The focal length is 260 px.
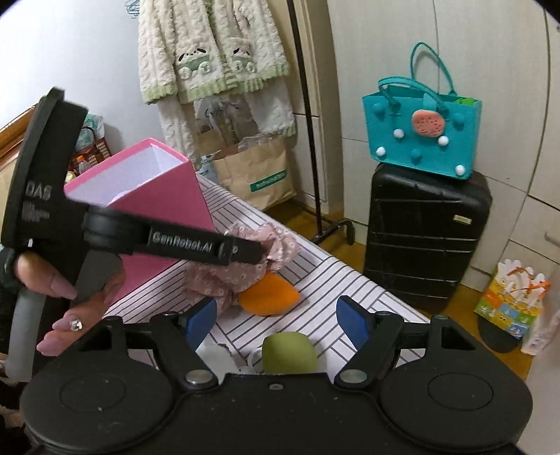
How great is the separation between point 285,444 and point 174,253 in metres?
0.111

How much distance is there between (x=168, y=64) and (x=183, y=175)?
72.8 cm

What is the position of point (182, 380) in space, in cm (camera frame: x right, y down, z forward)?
(-2.3, 3.3, 5.4)

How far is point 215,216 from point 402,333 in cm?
31.9

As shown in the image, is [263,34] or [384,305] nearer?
[384,305]

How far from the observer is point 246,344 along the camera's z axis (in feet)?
0.705

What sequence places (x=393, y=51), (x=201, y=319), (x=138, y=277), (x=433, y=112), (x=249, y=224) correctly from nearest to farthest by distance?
(x=201, y=319) < (x=138, y=277) < (x=249, y=224) < (x=433, y=112) < (x=393, y=51)

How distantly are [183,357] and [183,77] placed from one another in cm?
95.7

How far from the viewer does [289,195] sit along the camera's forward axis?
1246 millimetres

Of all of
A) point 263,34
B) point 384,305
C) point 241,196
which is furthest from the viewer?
point 241,196

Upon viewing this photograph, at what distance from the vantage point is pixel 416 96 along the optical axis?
1.927 ft

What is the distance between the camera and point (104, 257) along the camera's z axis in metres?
0.144

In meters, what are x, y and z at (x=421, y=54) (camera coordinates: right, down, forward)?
(0.422, -0.543, 0.513)

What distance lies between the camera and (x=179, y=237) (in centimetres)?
12.9

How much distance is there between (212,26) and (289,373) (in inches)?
41.62

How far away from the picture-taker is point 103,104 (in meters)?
1.044

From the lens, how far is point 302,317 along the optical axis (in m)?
0.227

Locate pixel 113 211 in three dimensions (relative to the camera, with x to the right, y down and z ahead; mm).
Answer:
(-81, -15, 111)

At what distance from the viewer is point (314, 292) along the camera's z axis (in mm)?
246

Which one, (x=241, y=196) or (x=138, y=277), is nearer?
(x=138, y=277)

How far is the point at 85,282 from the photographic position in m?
0.135

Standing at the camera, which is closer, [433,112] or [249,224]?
[249,224]

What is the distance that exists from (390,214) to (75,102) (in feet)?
5.139
